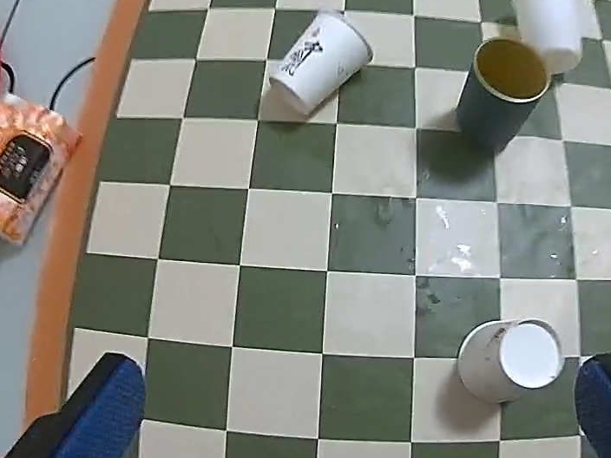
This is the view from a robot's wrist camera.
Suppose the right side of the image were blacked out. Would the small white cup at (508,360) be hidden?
yes

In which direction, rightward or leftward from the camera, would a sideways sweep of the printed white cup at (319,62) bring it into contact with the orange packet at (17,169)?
leftward

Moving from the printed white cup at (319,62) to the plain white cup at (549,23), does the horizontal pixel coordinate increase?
yes

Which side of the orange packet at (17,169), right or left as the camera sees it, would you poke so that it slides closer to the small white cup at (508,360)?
left

